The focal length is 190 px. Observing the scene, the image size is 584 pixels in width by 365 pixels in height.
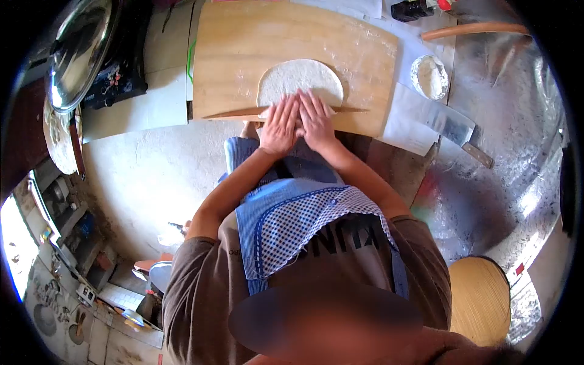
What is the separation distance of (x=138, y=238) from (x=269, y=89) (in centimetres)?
244.7

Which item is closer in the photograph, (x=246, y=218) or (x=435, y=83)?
(x=246, y=218)

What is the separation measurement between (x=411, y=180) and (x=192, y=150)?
1421 millimetres

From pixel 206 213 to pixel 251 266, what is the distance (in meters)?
0.185

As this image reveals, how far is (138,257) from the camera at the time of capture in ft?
6.607

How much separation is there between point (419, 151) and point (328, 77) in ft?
1.534

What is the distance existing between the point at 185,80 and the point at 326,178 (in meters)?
0.528

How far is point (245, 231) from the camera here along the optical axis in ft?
0.756

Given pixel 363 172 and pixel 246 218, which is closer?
pixel 246 218

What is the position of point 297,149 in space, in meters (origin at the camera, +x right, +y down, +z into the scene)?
(0.033, -0.141, 0.631)

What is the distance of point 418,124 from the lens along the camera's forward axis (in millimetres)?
536

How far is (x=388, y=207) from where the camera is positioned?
339mm

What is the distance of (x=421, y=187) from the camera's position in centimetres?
66.5

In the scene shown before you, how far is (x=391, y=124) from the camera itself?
525 mm

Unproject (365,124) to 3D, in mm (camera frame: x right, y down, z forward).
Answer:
(234, -197, 507)

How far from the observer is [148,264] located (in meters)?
1.363

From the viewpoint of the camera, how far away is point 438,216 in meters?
0.550

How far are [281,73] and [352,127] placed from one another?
250 mm

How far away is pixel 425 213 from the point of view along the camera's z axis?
0.636 m

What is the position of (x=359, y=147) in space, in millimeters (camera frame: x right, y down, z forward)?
(512, -308, 1249)
